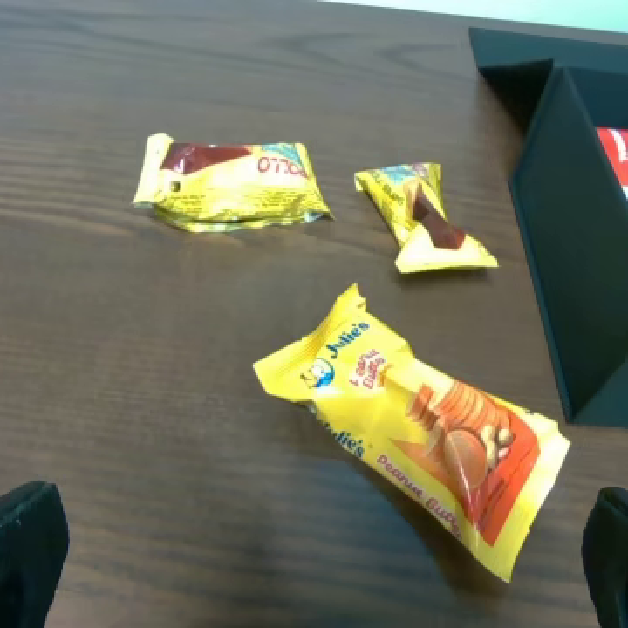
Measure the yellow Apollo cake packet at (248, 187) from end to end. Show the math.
Physical span ≈ 9.7 cm
Opposite edges: (140, 179), (319, 193)
Span in the image = sqrt((319 - 140)^2 + (193 - 179)^2) = 180 px
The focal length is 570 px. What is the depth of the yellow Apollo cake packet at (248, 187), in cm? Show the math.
Depth = focal length * physical span / span in the image = 570 * 9.7 / 180 = 30.7 cm
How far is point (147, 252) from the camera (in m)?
0.304
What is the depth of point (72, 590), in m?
0.194
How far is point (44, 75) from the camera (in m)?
0.414
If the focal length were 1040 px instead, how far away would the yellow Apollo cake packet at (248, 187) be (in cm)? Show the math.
Depth = focal length * physical span / span in the image = 1040 * 9.7 / 180 = 56.0 cm
